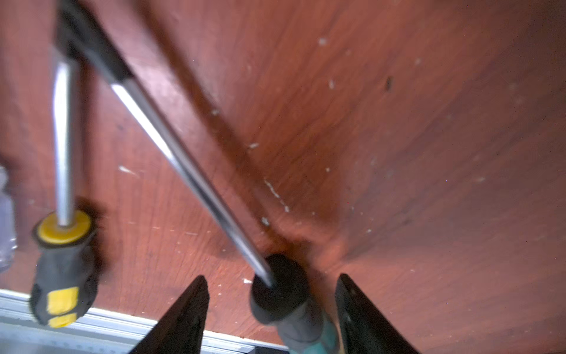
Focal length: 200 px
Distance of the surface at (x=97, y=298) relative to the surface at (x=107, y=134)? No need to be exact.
14 cm
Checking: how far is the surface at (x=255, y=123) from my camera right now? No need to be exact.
6 cm
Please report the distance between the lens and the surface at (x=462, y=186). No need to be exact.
7 cm
